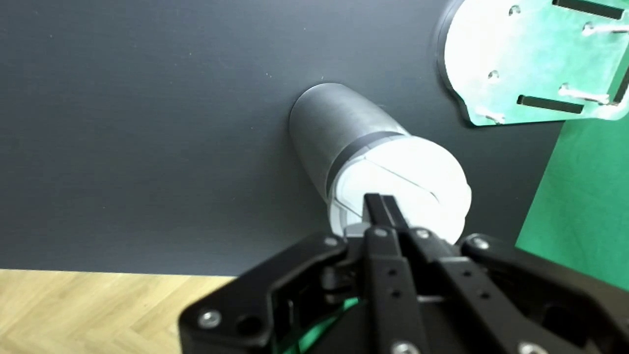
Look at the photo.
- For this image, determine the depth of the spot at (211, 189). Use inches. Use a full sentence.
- The estimated depth of the spot at (211, 189) from the camera is 17.5 inches.
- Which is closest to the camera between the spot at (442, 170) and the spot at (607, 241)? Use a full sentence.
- Of the spot at (442, 170) and the spot at (607, 241), the shallower in depth is the spot at (442, 170).
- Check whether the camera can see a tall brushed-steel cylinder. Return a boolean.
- true
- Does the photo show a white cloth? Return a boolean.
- false
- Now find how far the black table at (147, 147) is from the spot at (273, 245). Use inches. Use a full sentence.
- Measured point to point, the spot at (273, 245) and the black table at (147, 147) are 7.8 inches apart.
